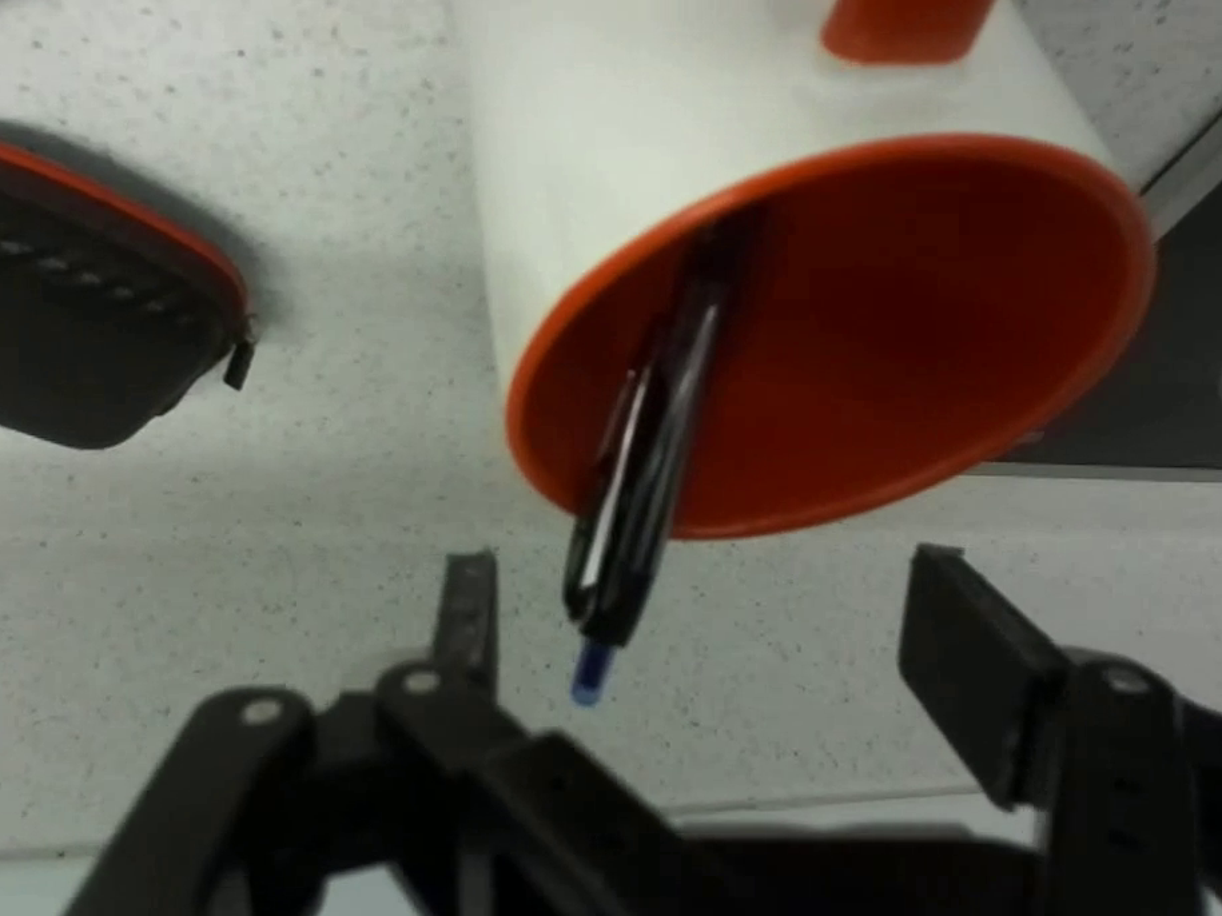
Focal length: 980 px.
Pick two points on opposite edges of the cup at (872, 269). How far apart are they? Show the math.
Physical span ≈ 8.2 cm
Edge pixels: (485, 269), (1154, 269)
Span in the image = 1154 − 485 = 669 px
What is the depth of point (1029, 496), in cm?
37.8
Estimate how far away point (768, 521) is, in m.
0.165
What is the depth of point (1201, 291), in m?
0.273
